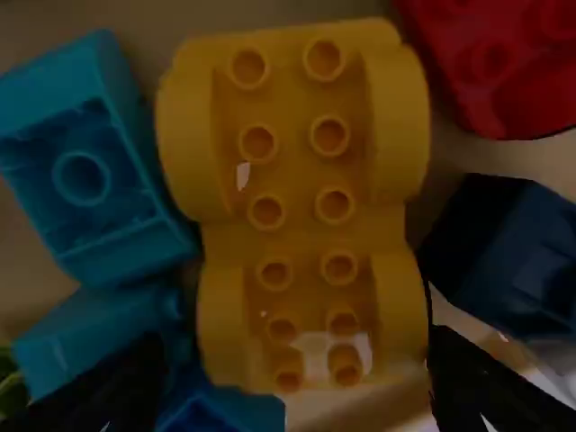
1. How far are the gripper fingertips from the dark blue block at (513, 252)? Reply in plain English.
From the fingertips, the distance to the dark blue block at (513, 252) comes to 5.8 centimetres.
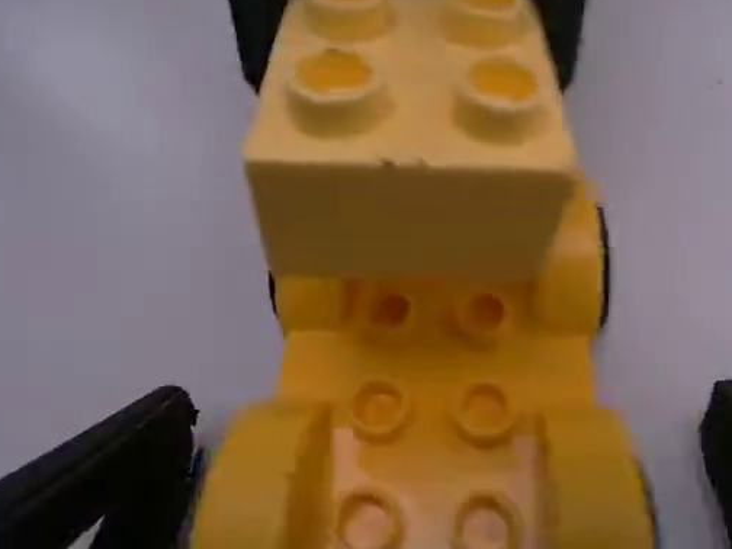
2. How far are the gripper fingertips from the block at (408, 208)? Reply in plain English.
From the fingertips, the distance to the block comes to 5.1 centimetres.
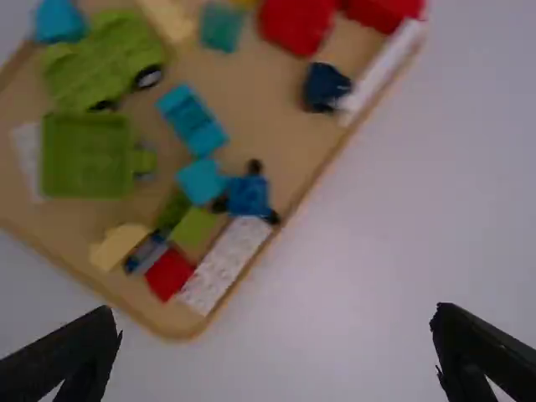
3. How far are the gripper fingertips from the red block at (169, 273)? Reply in plain English.
From the fingertips, the distance to the red block at (169, 273) comes to 19.7 centimetres.
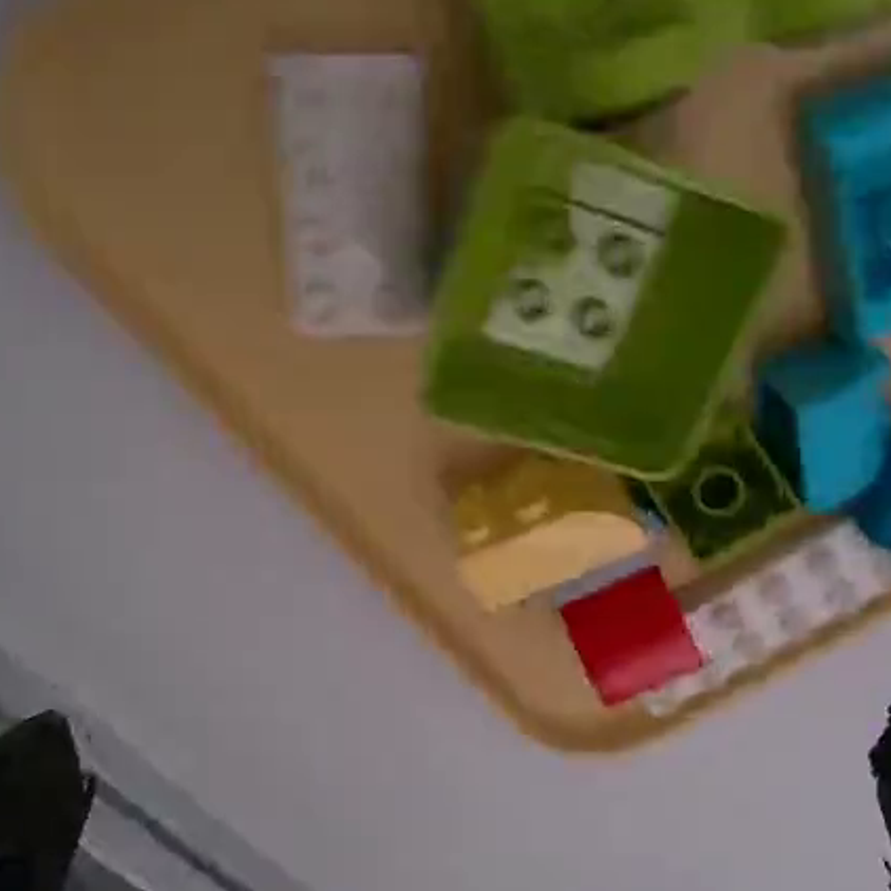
4. How far are the gripper fingertips from the red brick at (632, 634)? Reply in plain English.
From the fingertips, the distance to the red brick at (632, 634) comes to 15.2 centimetres.
